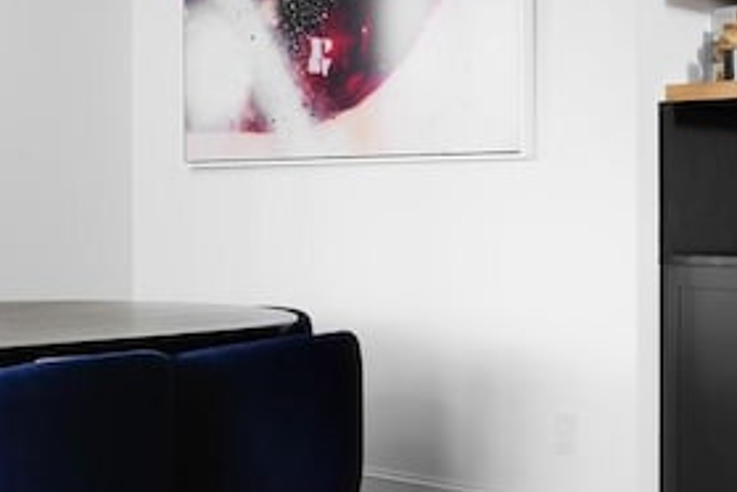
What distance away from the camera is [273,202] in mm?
5057

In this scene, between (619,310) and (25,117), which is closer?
(619,310)

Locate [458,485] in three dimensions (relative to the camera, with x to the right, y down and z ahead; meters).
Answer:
(0.26, 0.70, 4.56)

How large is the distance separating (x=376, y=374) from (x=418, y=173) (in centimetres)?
64

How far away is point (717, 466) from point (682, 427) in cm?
14

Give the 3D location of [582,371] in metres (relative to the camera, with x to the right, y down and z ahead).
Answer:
(0.58, 0.34, 4.29)

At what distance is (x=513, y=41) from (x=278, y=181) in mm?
1034

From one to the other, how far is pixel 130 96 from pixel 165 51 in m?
0.22

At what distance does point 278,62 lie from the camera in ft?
16.3

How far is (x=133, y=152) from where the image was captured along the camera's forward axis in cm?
545

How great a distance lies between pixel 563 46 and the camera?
4.30 metres

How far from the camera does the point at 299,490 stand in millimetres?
3229

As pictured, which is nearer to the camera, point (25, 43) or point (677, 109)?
point (677, 109)

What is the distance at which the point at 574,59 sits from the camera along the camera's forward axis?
4.27m

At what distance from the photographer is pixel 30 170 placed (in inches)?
201

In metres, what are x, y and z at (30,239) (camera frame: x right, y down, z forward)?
(-1.14, -0.02, 5.11)

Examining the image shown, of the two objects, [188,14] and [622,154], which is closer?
[622,154]

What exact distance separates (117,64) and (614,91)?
6.47ft

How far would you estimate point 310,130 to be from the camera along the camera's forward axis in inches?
193

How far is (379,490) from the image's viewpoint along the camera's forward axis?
4746 mm

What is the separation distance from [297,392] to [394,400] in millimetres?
1561
